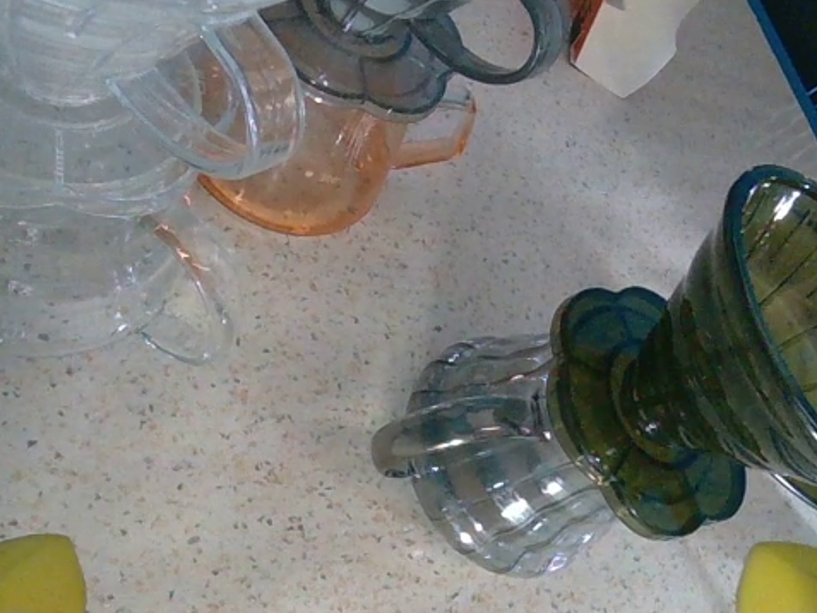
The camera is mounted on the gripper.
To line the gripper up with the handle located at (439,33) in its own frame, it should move 0.9 centimeters to the right and 6.0 centimeters up.
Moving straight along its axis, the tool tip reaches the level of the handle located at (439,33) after 18.3 centimeters.
